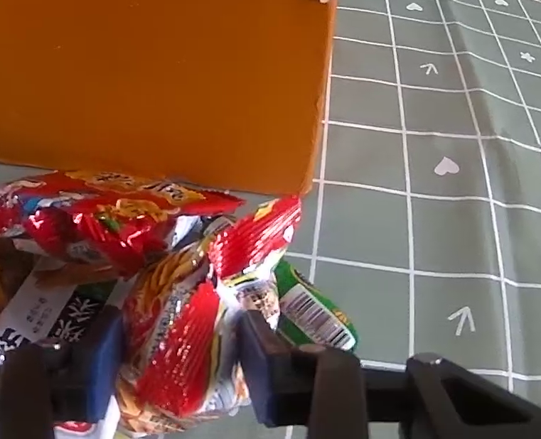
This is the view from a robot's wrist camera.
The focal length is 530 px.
Depth comparison of the tall orange cardboard box at [77, 74] and the spot at pixel [397, 101]: the farther is the spot at pixel [397, 101].
The camera sees the glossy red-and-orange bag at [184, 344] at a depth of 126 millimeters.
The range from the camera to the spot at pixel [371, 15] is 400 millimeters.
The range from the camera to the spot at pixel [465, 434] is 67 millimeters.
